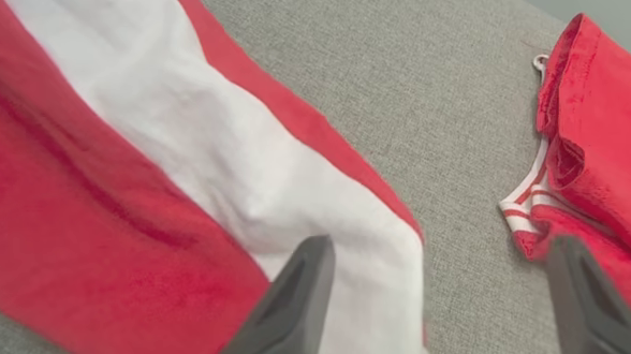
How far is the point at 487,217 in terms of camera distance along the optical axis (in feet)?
0.793

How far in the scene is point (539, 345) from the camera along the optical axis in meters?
0.209

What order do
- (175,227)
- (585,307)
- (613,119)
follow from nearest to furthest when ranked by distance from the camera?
(585,307) → (175,227) → (613,119)

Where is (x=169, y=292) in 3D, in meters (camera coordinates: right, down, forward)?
(-0.035, 0.029, 0.139)

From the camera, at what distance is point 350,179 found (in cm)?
13.2

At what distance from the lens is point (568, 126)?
0.858ft

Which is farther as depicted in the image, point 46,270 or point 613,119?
point 613,119

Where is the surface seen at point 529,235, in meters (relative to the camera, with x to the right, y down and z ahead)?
(0.096, 0.026, 0.227)

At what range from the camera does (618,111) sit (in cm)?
28.6

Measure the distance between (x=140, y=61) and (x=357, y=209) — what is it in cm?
6.5

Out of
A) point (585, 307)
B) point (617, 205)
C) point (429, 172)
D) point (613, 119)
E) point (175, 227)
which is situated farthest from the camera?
point (613, 119)

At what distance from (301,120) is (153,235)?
0.047m

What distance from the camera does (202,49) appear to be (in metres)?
0.150

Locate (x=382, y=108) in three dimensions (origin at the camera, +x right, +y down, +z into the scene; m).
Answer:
(0.033, -0.034, 0.267)

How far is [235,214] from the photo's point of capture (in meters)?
0.133

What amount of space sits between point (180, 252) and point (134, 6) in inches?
2.54

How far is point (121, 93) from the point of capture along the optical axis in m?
0.140

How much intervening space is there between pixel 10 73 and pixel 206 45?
0.045 m

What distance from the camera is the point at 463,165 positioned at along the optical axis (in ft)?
0.845

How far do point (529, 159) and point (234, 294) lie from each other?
0.198 meters

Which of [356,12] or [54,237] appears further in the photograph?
[356,12]

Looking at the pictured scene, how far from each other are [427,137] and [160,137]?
0.154 metres

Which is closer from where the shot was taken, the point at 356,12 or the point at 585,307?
the point at 585,307
